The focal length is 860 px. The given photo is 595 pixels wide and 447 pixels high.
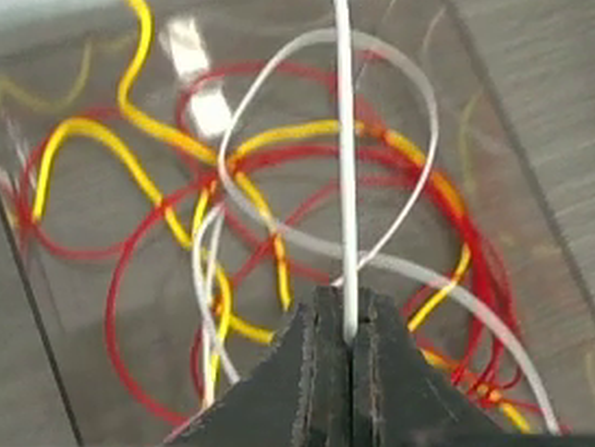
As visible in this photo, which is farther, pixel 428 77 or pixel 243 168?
pixel 428 77

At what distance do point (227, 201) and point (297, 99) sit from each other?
0.050 metres

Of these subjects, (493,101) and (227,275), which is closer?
(227,275)

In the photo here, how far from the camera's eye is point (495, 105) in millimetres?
346

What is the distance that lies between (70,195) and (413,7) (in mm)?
157

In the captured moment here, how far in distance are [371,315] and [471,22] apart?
0.840ft

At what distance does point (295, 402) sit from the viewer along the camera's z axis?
9.4 centimetres

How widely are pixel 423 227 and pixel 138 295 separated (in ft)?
0.356

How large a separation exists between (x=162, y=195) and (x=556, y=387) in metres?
0.163

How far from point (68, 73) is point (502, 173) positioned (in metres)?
0.171

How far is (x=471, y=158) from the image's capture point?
1.109 ft

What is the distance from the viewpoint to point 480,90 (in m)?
0.347

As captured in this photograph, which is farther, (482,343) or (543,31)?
(543,31)

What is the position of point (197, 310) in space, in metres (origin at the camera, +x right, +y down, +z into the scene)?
(-0.035, 0.031, 0.309)

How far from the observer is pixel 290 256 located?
31.5cm

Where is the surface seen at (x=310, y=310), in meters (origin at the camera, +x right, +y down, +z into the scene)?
(0.002, 0.013, 0.131)

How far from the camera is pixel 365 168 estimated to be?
1.075 feet

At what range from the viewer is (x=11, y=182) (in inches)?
12.29

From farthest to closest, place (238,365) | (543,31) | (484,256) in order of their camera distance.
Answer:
(543,31), (484,256), (238,365)

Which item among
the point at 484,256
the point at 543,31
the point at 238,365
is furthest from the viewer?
the point at 543,31

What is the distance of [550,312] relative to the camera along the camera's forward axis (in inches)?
12.80

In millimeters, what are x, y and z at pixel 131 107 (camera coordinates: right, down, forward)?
(-60, -43, 320)

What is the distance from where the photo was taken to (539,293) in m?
0.327
